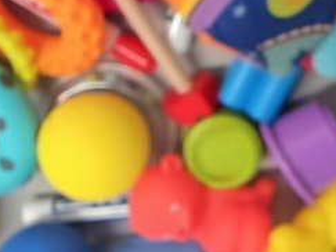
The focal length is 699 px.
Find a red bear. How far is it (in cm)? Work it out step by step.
Pixel: (198, 216)
Edges: (129, 203), (266, 240)
Apparent size = sqrt((266 - 129)**2 + (240 - 203)**2) = 142 px
True size ~ 8.1 cm
Depth = focal length * true size / apparent size = 699 * 8.1 / 142 = 39.9 cm
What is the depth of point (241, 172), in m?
0.409
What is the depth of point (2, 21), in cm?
38.5
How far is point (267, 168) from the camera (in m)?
0.443
